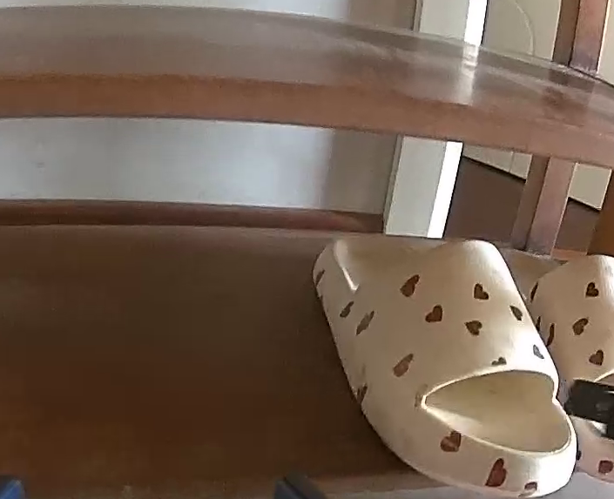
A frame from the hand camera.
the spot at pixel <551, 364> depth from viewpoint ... 34.9 centimeters
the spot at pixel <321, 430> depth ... 36.4 centimeters
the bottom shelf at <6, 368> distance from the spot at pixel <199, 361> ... 12.1 centimeters
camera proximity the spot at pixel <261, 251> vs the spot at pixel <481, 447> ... The spot at pixel <481, 447>
